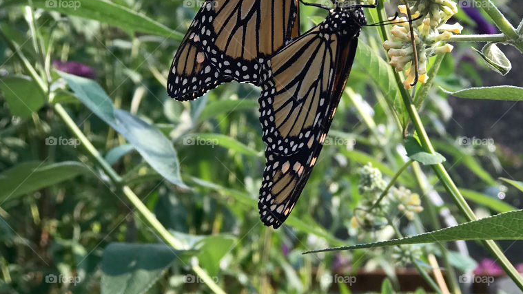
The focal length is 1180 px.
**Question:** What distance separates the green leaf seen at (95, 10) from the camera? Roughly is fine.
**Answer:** around 35 cm

